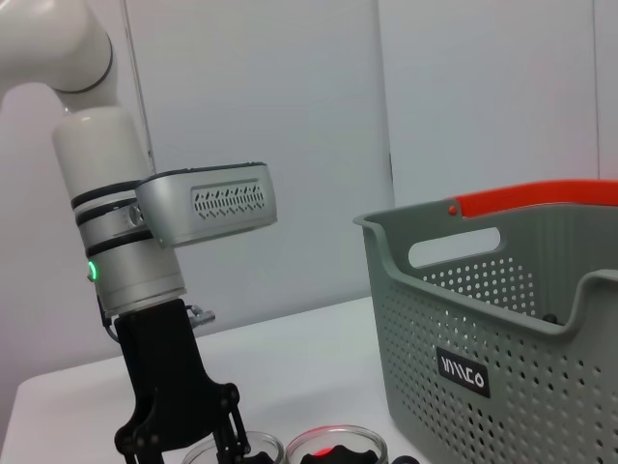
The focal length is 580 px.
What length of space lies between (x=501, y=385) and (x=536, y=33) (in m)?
0.479

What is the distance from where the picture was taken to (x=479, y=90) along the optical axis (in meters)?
0.776

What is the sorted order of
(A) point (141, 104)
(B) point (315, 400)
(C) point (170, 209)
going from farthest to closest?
(A) point (141, 104) > (B) point (315, 400) > (C) point (170, 209)

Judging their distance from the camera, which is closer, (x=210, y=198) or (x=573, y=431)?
(x=573, y=431)

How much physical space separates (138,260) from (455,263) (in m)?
0.323

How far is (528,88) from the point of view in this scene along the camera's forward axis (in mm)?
709

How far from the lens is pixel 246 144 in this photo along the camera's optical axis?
88.4 cm

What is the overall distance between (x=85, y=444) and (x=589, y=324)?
508 millimetres

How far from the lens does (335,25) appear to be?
2.938 feet

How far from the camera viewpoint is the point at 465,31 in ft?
2.555

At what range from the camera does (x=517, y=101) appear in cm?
72.7

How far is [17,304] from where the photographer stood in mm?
825

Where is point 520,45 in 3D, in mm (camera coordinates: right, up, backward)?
(247, 226, -708)

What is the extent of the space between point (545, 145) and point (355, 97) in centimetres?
32.3

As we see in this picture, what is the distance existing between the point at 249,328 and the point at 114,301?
48.7 centimetres

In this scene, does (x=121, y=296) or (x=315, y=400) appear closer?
(x=121, y=296)

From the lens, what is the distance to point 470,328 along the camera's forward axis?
15.04 inches

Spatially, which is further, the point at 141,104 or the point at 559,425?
the point at 141,104

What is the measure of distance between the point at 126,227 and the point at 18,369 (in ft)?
1.773

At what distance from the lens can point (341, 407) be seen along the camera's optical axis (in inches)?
23.82

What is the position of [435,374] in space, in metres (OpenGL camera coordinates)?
(0.091, -0.106, -0.441)

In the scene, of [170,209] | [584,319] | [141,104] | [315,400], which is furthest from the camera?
[141,104]

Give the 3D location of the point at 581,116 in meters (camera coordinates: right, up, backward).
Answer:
(0.295, 0.130, -0.653)
